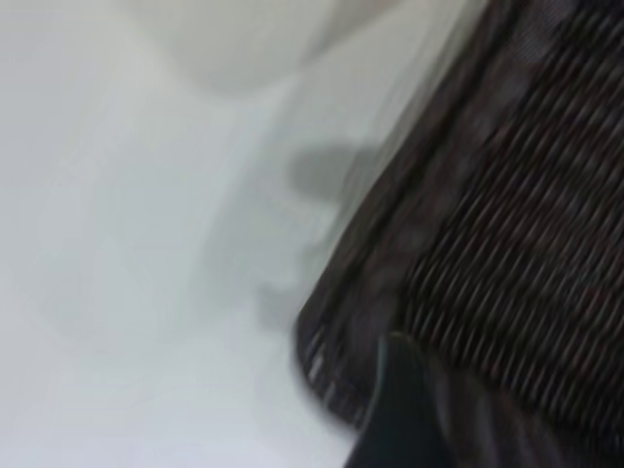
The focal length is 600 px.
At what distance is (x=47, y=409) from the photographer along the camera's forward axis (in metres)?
0.36

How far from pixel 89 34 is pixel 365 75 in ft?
0.51

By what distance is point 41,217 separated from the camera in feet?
1.15

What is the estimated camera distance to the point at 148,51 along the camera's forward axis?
13.20 inches

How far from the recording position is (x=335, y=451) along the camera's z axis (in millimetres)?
342

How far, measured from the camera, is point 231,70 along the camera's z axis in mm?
331

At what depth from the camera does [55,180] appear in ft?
1.14

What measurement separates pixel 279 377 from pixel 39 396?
0.471 feet

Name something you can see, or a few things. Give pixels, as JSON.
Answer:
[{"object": "black basket", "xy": [487, 244]}]

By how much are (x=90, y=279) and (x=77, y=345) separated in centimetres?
4.0

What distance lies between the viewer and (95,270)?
1.140ft

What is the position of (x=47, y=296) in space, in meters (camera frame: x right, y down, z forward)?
(-0.159, 0.033, 0.353)

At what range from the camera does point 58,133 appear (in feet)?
1.13

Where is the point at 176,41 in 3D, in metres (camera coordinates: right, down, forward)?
(-0.078, -0.111, 0.333)

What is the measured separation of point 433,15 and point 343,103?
0.07 meters
